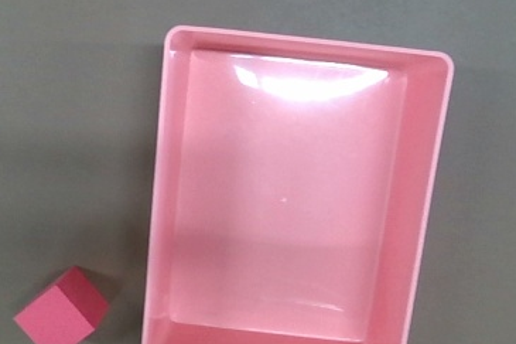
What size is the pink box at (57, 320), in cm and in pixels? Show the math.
Real size ≈ 7.8 cm
Edge pixels: (34, 341), (94, 288)
Size in the image = √((94 - 34)² + (341 - 288)²) = 80 px
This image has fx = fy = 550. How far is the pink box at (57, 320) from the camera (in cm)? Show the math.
Depth = focal length × real size / size in the image = 550 × 7.8 / 80 = 53.6 cm
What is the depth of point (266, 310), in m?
0.60
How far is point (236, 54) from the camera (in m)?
0.55
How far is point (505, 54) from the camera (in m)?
0.54
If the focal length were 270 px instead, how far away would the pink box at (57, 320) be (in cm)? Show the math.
Depth = focal length × real size / size in the image = 270 × 7.8 / 80 = 26.3 cm
